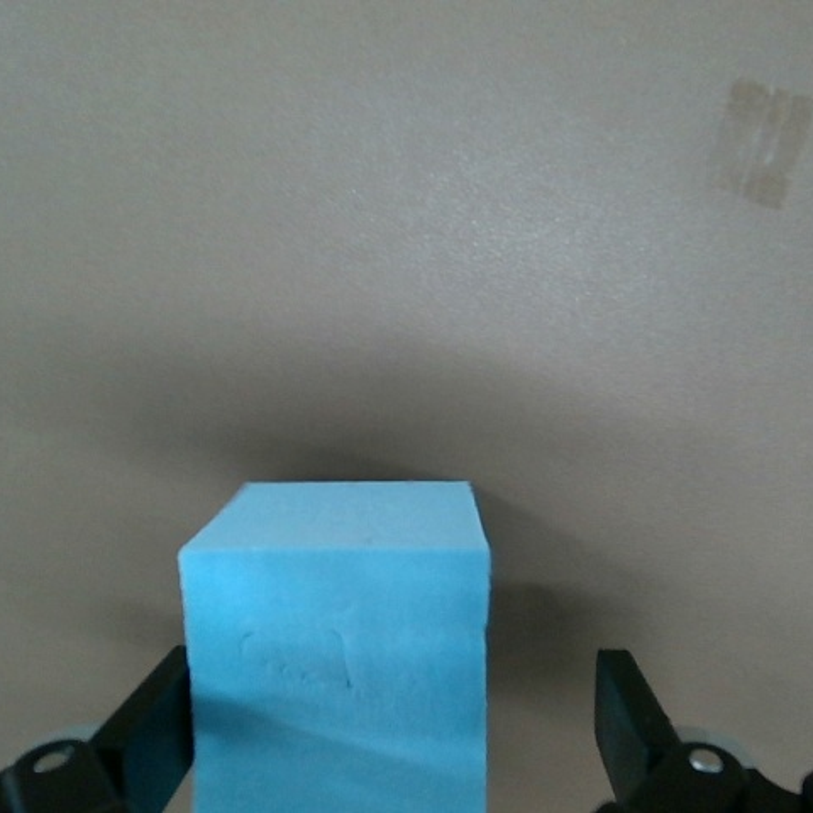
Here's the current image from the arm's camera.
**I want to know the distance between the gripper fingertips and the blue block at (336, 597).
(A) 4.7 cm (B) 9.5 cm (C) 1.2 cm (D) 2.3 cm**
A

